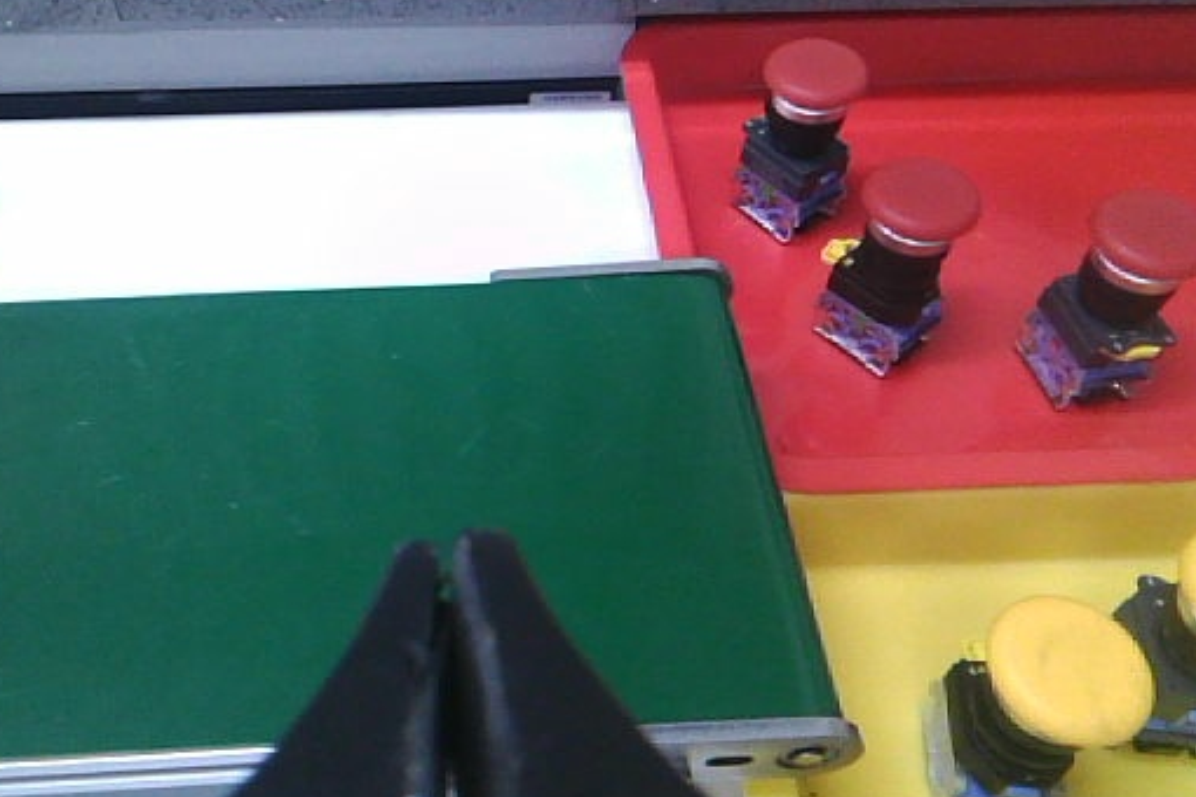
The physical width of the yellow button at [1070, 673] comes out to 3.7cm.
